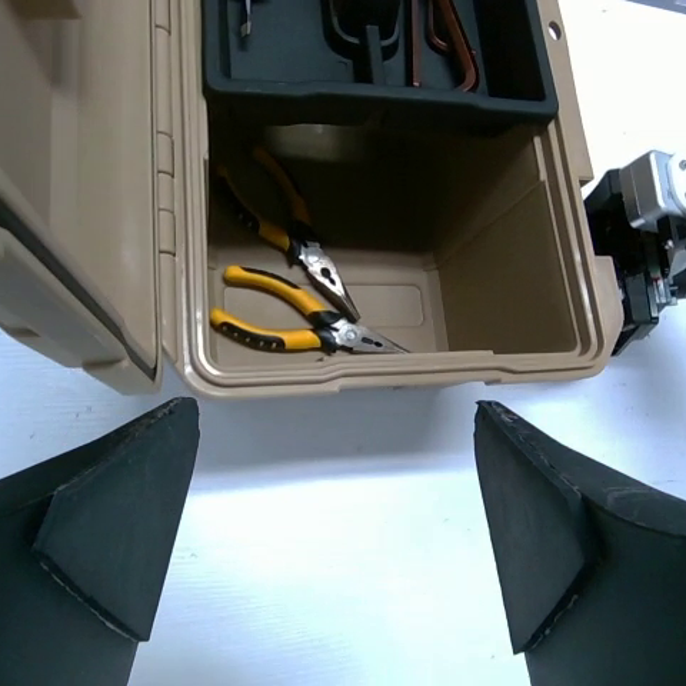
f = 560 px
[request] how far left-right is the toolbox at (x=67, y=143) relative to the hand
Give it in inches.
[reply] left by 4.5 in
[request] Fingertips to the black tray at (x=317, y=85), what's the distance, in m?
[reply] 0.211 m
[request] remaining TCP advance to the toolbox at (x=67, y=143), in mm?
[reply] 129 mm
